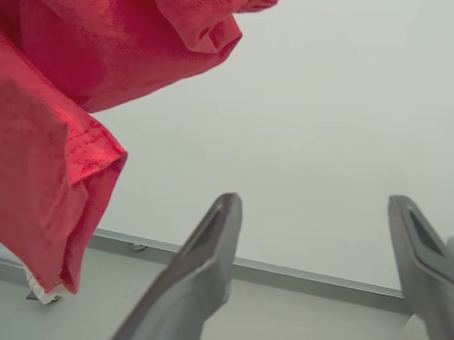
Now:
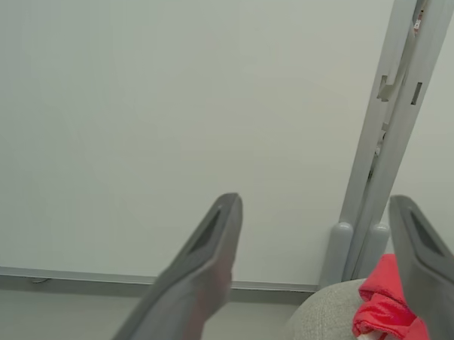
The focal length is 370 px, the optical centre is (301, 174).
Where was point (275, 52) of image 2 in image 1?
[416, 68]
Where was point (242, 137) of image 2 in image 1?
[375, 144]
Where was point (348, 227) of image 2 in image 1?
out of view
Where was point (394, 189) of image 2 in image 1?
out of view
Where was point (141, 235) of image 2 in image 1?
[273, 226]
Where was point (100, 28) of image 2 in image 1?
[270, 46]
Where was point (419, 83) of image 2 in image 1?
out of view
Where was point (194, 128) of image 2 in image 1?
[334, 133]
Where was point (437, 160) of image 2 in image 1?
out of view
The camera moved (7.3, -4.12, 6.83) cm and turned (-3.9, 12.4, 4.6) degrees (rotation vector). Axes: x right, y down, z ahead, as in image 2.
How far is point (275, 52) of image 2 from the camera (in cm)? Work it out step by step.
Same point in image 1: (416, 68)
Lens distortion: small
Without the rotation = (416, 68) rotated by (3.9, -12.4, -4.6) degrees = (325, 39)
Parallax in x = 325 − 275 = 50 px
Pixels from centre = 325 − 301 = 24 px
Depth = (focal length × move right − pixels from centre × move ahead) / parallax = (370 × 7.3 − 24 × 6.83) / 50 = (2701 − 163.92) / 50 = 2537.08 / 50 = 50.7 cm
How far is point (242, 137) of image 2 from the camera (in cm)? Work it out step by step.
Same point in image 1: (375, 144)
Lens distortion: small
Without the rotation = (375, 144) rotated by (3.9, -12.4, -4.6) degrees = (291, 117)
Parallax in x = 291 − 242 = 49 px
Pixels from centre = 291 − 301 = -10 px
Depth = (focal length × move right − pixels from centre × move ahead) / parallax = (370 × 7.3 − (-10) × 6.83) / 49 = (2701 − (-68.3)) / 49 = 2769.3 / 49 = 56.5 cm
